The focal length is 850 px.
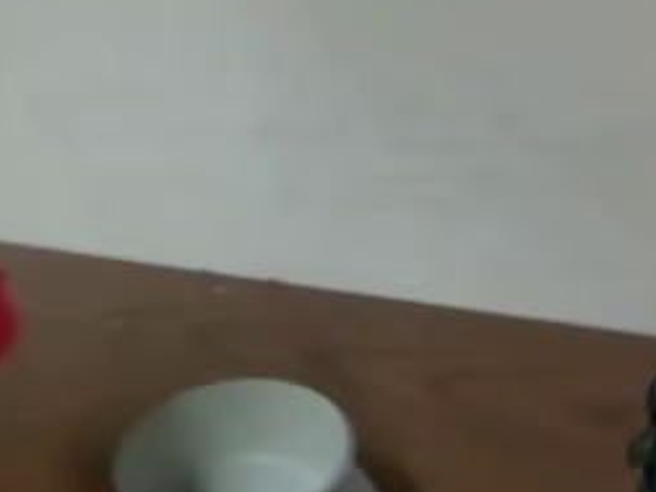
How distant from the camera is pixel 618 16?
0.57m

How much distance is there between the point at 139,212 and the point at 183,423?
402 millimetres

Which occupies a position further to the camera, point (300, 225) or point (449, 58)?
point (300, 225)

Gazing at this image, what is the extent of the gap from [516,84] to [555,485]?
271mm

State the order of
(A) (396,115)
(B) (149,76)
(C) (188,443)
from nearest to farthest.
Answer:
1. (C) (188,443)
2. (A) (396,115)
3. (B) (149,76)

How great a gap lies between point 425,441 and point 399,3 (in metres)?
0.31

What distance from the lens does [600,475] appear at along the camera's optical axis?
0.52 m

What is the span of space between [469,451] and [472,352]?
0.376 ft

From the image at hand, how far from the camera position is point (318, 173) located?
28.49 inches

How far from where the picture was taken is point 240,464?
48.2 cm

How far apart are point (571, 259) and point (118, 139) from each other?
428mm

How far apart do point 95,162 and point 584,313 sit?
1.562ft

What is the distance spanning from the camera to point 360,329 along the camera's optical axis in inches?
27.46

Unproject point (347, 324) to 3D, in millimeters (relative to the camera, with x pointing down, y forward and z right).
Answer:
(63, 708, 13)

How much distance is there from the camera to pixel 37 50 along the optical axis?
0.81 meters

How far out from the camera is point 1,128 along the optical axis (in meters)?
0.88

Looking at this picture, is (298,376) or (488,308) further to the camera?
(488,308)

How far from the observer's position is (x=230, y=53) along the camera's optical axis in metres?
0.71

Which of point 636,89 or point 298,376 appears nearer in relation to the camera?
point 636,89

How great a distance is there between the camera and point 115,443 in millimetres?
585

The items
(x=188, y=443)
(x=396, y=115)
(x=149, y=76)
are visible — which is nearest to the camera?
(x=188, y=443)

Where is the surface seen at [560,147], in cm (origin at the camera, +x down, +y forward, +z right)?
(-7.1, 62.5, 16.1)

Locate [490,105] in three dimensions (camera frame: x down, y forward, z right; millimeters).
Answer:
(-103, 633, 115)
